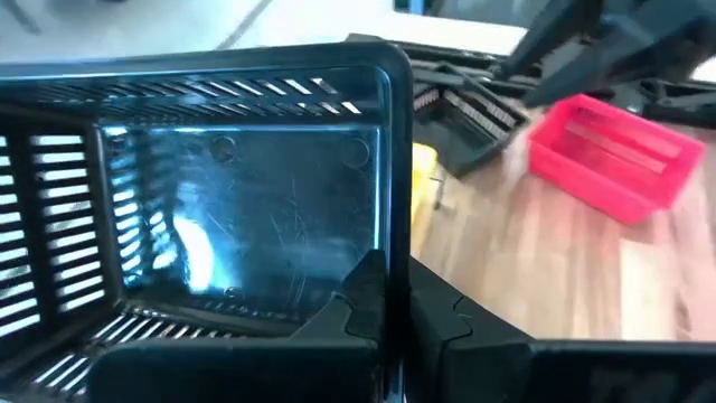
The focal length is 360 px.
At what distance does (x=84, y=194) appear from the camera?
0.19 metres

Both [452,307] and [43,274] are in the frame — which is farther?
[43,274]

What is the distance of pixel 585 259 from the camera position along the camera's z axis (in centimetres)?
39.3

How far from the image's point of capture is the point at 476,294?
38.2 cm

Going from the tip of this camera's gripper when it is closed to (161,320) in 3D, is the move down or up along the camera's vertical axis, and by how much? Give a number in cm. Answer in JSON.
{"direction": "down", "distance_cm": 4.3}

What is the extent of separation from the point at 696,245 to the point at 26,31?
340.1 cm

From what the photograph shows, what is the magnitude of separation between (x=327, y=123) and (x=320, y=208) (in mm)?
39

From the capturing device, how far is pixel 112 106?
16.2 centimetres

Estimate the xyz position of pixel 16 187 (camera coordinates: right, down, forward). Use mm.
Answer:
(-163, -8, 170)

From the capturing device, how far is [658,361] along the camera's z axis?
3.5 centimetres

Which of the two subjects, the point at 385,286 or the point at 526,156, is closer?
the point at 385,286

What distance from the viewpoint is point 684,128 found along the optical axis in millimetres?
481

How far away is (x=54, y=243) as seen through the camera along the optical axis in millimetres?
183

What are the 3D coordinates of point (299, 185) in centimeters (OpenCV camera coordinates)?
(-2.9, -0.9, 17.0)

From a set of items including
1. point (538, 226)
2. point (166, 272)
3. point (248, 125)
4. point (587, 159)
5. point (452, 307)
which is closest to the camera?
point (452, 307)

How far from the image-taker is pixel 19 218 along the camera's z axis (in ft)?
0.56

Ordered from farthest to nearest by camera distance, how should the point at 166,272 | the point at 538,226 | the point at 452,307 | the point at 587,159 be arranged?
the point at 587,159 → the point at 538,226 → the point at 166,272 → the point at 452,307

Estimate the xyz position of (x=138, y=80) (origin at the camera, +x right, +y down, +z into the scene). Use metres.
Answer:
(-0.073, -0.041, 0.117)

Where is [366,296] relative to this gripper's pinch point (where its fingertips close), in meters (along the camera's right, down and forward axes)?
(-0.009, 0.000, -0.035)

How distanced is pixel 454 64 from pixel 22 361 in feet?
2.00

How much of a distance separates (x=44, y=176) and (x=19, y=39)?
3.09 meters

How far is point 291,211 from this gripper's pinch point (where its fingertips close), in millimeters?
78

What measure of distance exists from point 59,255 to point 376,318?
19.8 centimetres

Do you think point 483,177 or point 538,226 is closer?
point 538,226

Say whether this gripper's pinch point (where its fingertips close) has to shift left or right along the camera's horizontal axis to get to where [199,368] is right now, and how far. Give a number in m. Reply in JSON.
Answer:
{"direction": "left", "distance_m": 0.025}

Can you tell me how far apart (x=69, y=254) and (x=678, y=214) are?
0.56 metres

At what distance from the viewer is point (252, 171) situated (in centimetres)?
17.7
